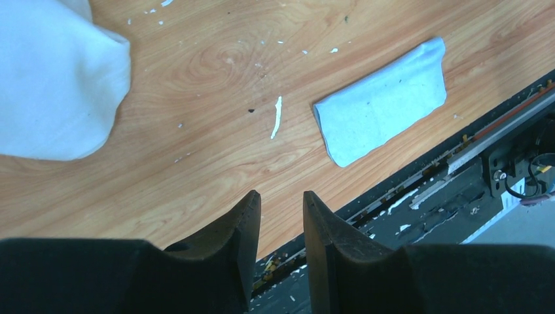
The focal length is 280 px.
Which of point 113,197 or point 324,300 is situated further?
point 113,197

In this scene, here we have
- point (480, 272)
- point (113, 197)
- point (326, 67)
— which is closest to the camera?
point (480, 272)

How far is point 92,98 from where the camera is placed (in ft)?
0.506

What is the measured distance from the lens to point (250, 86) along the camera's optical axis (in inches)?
8.31

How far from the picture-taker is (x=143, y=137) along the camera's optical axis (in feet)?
0.636

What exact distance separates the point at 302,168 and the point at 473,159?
0.227m

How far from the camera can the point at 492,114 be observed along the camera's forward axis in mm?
328

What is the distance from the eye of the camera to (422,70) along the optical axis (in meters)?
0.262

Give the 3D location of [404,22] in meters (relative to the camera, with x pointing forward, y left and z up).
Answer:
(0.245, -0.106, 0.120)

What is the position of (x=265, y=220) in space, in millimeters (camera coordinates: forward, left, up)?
(248, 15, -53)

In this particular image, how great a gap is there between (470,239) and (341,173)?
0.775ft

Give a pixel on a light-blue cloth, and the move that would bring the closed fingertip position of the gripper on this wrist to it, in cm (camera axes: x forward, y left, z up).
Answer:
(383,97), offset (10.6, -9.2, 7.5)

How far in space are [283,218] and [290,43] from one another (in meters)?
0.147

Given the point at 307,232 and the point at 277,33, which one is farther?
the point at 277,33

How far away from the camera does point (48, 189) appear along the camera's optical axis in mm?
181

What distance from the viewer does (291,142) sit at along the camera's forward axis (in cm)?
23.6

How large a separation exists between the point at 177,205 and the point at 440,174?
0.918 feet

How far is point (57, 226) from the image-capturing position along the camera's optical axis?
0.619ft
